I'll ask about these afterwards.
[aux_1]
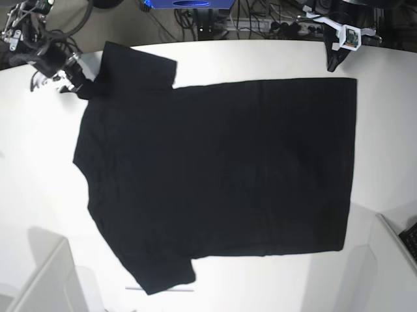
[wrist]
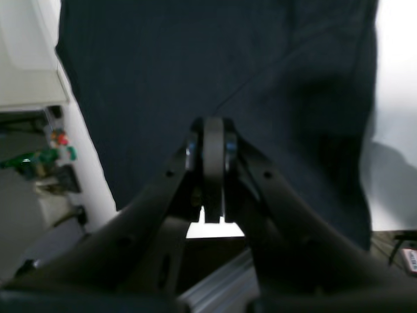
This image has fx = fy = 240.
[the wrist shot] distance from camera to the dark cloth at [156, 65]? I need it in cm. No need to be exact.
30 centimetres
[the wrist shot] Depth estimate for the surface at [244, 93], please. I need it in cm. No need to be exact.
21 centimetres
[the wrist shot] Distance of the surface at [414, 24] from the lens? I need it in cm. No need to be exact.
12 centimetres
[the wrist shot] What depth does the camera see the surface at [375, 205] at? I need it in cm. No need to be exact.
16 centimetres
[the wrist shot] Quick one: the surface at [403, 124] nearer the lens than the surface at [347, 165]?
yes
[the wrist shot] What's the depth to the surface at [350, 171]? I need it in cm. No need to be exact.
16 centimetres
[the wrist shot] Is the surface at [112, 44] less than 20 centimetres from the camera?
no
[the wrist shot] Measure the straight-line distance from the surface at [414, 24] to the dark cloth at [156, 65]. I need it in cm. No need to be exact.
26 centimetres
